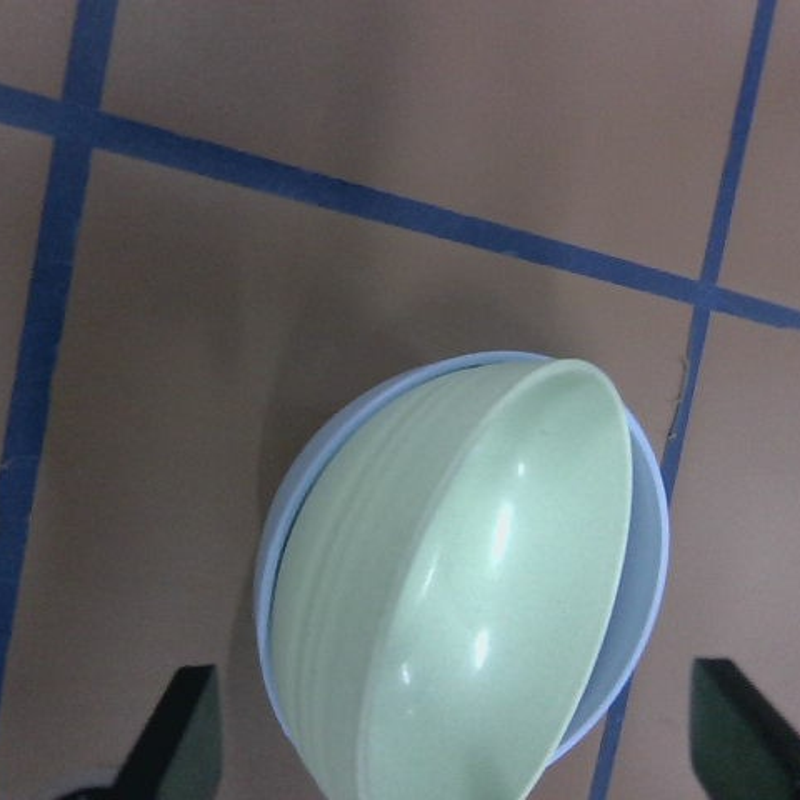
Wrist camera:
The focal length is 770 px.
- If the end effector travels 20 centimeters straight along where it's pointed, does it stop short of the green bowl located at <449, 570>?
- No
